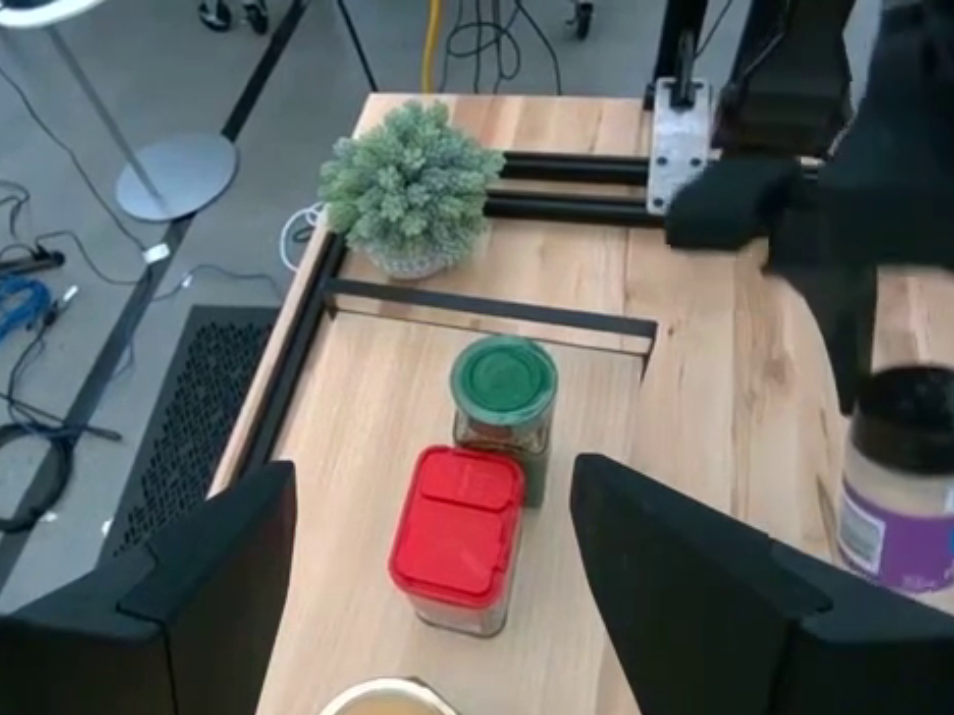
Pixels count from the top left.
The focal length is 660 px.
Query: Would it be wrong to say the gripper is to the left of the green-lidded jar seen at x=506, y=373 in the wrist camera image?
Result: No
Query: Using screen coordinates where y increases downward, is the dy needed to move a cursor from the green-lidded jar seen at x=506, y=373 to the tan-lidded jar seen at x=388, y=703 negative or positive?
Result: Positive
